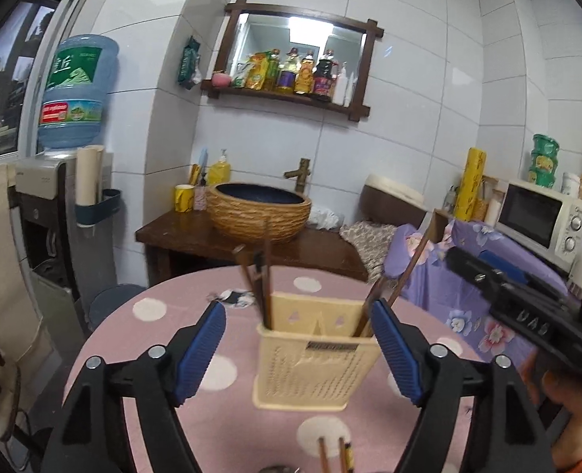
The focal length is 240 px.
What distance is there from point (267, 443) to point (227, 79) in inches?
45.17

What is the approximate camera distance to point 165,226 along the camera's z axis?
0.786 meters

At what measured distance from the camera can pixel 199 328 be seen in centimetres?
9.1

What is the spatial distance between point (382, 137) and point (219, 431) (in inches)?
47.18

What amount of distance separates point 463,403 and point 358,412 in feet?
0.688

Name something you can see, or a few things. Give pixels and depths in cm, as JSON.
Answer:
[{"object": "pink dotted table", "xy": [234, 441], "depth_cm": 21.0}]

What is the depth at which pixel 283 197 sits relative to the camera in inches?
39.33

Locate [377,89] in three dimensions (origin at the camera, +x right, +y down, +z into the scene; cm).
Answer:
(40.4, -69.9, 94.7)

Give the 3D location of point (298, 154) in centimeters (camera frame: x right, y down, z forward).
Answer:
(3.5, -37.1, 106.5)

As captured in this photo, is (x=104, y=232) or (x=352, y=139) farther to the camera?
(x=352, y=139)

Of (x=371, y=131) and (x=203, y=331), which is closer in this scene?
(x=203, y=331)

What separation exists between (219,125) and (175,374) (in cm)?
113.8

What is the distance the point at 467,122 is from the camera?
97.1 centimetres

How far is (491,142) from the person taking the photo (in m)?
0.883

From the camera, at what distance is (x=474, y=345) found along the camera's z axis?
614mm

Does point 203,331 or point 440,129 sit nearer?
point 203,331

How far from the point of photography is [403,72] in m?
0.905

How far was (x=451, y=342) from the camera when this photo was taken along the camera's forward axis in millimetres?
433
